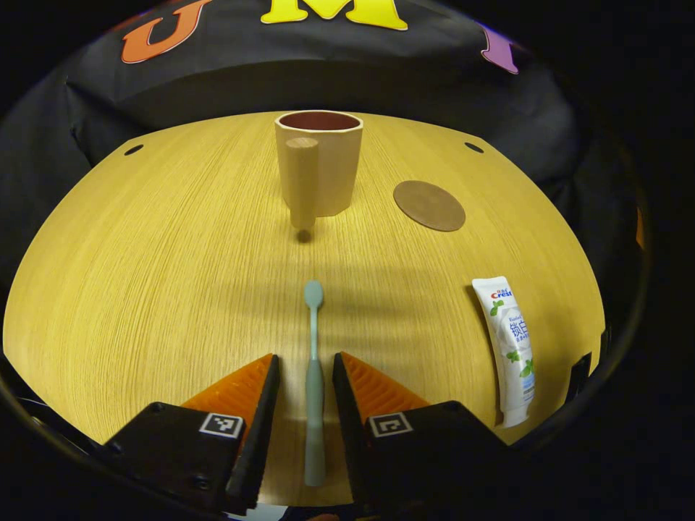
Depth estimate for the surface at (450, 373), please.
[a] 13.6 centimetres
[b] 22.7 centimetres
a
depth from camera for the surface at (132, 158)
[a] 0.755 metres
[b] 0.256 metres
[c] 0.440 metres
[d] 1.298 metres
b
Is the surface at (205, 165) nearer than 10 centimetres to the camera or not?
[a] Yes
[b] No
b
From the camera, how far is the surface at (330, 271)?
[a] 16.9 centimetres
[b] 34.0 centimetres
a
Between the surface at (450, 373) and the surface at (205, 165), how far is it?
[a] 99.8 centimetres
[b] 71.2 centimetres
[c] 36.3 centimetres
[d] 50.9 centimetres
c
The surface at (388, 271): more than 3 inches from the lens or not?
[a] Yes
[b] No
a
